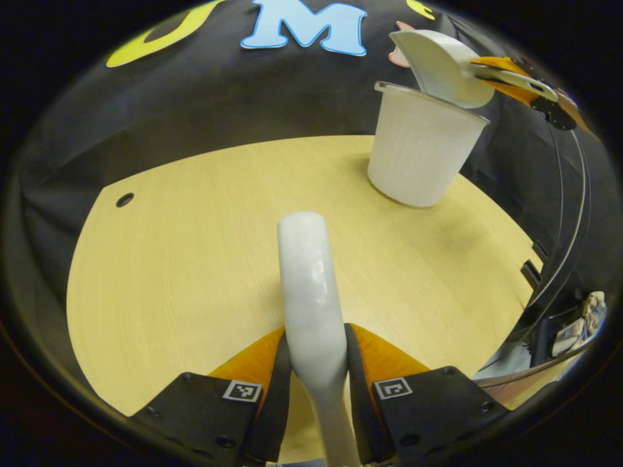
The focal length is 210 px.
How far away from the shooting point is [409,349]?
20.5cm

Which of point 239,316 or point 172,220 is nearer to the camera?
point 239,316

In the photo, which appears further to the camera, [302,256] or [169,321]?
[169,321]

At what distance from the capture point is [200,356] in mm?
179

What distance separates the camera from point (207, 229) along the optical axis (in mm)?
314

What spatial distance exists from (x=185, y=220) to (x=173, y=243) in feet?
0.188

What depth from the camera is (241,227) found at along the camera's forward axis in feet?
1.066

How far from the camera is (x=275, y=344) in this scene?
4.54 inches

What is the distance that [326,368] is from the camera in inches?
3.91

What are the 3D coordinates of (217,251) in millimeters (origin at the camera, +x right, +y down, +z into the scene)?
(-143, 32, 289)

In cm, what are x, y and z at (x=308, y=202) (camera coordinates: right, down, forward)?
(-0.6, -6.7, 38.3)

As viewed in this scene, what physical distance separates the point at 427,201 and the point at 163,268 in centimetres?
51.8

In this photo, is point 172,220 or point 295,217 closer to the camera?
point 295,217

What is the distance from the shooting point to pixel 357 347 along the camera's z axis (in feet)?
0.353

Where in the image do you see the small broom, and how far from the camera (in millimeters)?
(309,292), 124 millimeters

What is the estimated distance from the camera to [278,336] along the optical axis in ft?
0.413

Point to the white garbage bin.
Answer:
(419,153)

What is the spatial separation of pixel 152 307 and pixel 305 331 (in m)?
0.248

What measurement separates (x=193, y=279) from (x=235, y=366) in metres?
0.212

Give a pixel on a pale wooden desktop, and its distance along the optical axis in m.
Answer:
(193, 260), 0.272 m
